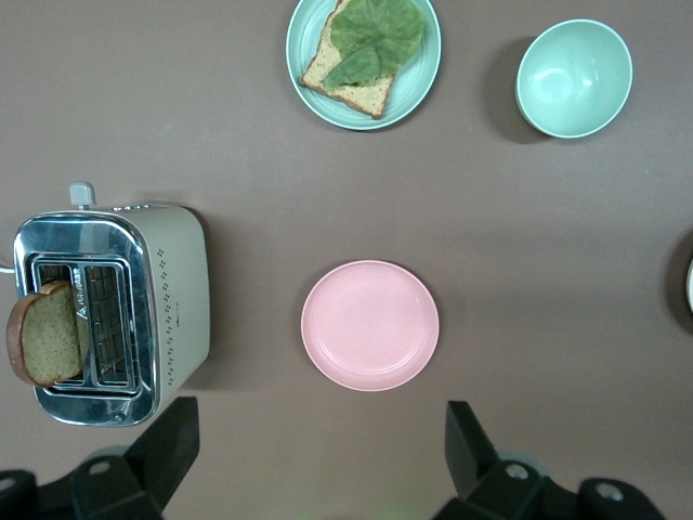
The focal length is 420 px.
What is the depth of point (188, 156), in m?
0.601
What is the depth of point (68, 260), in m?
0.446
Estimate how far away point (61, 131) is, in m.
0.605
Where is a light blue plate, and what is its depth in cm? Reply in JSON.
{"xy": [415, 80], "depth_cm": 55.1}
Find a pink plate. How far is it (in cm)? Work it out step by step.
Location: (369, 320)
Edge pixels: (301, 325), (437, 325)
Apparent size = 437 − 301 = 136 px
Actual size ≈ 20.1 cm
Depth = focal length × actual size ÷ apparent size = 420 × 20.1 ÷ 136 = 62.1 cm
